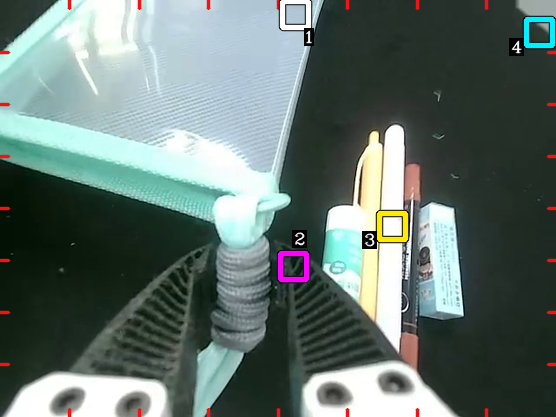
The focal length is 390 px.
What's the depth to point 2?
Around 117mm.
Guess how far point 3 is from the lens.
Depth: 215mm.
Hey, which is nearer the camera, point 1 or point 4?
Point 1 is nearer.
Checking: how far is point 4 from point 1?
Close to 229mm.
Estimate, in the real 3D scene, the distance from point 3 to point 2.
Estimated: 114mm.
